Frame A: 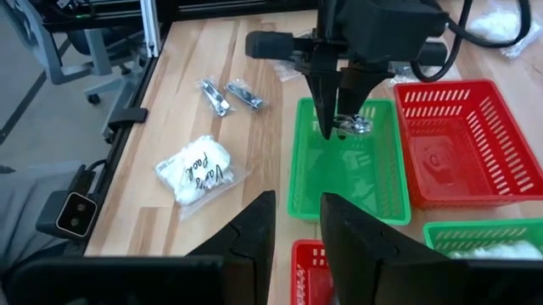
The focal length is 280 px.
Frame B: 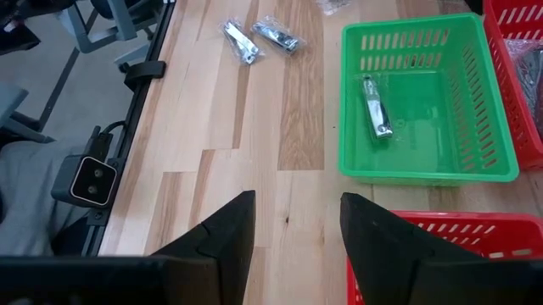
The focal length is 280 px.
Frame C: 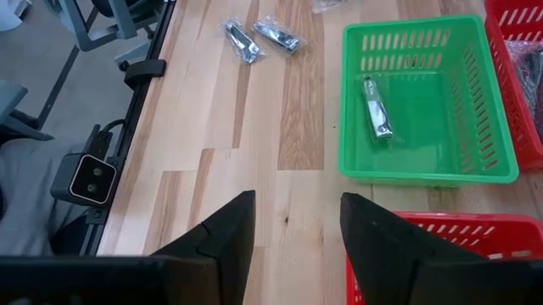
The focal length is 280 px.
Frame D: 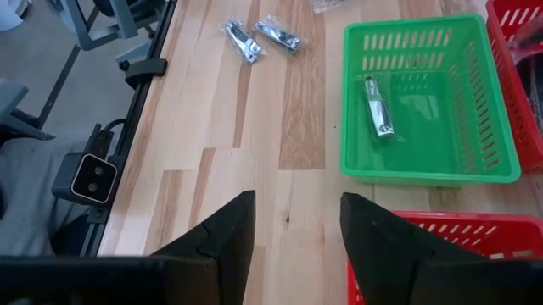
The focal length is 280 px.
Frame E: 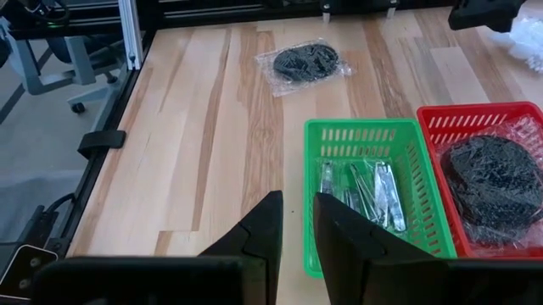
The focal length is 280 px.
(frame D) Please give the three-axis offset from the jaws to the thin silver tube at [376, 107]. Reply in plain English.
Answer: Getting the fingertips onto the thin silver tube at [376, 107] requires moving 0.091 meters right, 0.004 meters up and 0.170 meters forward.
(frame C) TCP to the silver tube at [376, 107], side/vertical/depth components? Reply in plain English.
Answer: To bring the fingertips to the silver tube at [376, 107], the gripper must move 0.091 meters right, 0.004 meters up and 0.170 meters forward.
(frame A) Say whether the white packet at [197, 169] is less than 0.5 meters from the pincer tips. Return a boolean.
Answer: True
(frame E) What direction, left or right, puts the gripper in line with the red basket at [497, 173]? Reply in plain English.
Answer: To line up with the red basket at [497, 173], the gripper must shift right.
